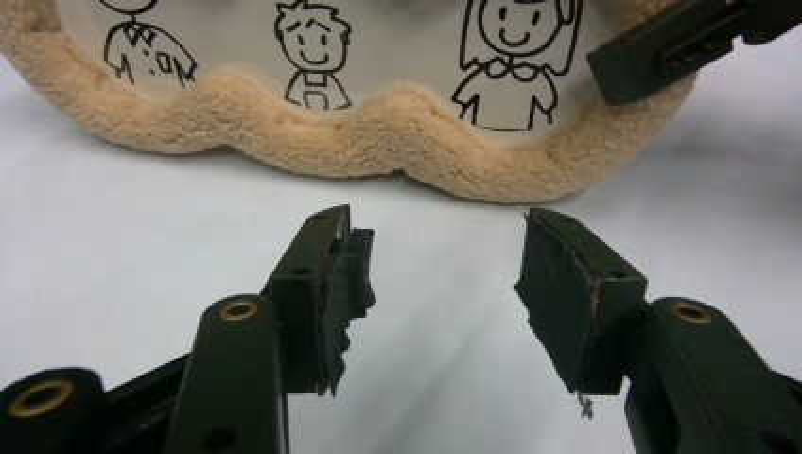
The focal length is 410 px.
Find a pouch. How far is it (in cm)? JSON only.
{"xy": [379, 142], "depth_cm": 18.8}
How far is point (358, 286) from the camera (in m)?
0.094
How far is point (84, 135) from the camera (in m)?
0.223
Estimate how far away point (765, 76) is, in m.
0.274
